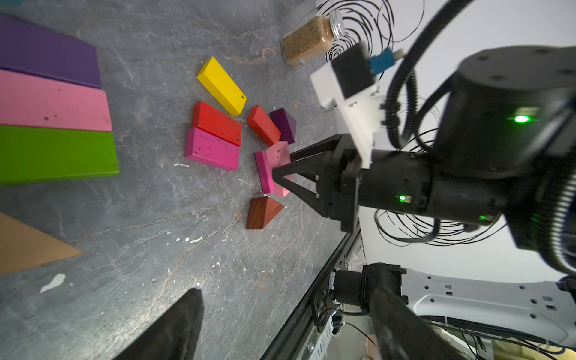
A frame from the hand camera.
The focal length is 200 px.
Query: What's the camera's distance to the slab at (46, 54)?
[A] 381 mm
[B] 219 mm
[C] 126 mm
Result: C
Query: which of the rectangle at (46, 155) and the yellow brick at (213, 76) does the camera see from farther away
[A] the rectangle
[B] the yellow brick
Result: B
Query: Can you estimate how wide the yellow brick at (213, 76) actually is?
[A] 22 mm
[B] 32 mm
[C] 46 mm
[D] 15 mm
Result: B
